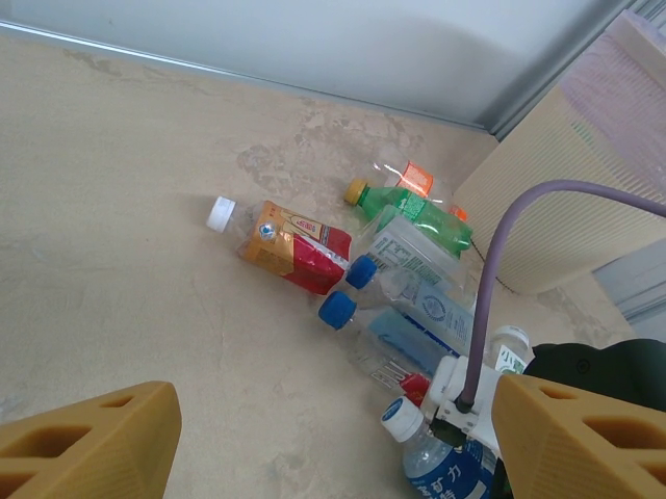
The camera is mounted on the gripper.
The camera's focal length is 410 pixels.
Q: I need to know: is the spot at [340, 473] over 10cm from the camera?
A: Yes
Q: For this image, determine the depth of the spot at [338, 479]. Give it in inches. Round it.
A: Depth: 12in.
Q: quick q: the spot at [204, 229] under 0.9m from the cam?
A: Yes
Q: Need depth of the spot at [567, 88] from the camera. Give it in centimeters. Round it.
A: 48cm from the camera.
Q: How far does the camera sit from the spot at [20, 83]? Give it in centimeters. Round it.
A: Around 37cm.
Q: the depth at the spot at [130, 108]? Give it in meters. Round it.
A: Around 0.42m.
